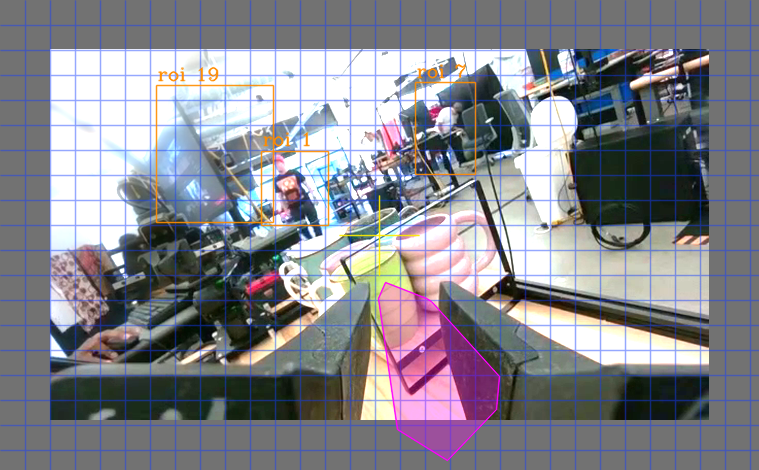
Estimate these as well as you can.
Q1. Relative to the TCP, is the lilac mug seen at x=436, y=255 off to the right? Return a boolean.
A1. true

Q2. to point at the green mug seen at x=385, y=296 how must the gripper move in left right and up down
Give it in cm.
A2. left by 0.3 and down by 13.7

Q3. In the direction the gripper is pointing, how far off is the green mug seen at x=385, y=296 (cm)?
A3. 22.5

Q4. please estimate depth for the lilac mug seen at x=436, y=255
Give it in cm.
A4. 39.5

